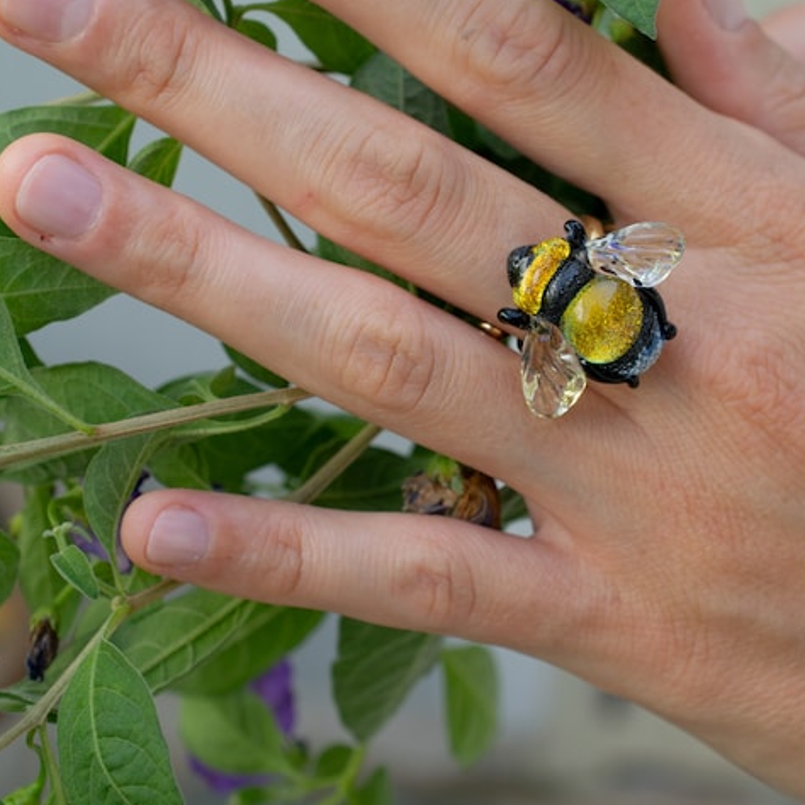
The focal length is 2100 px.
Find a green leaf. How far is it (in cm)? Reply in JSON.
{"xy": [211, 641], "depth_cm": 27.7}
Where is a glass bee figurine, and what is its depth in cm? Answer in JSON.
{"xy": [590, 309], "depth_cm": 25.4}
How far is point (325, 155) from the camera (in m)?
0.264
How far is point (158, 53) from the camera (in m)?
0.258
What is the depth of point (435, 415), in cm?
26.5
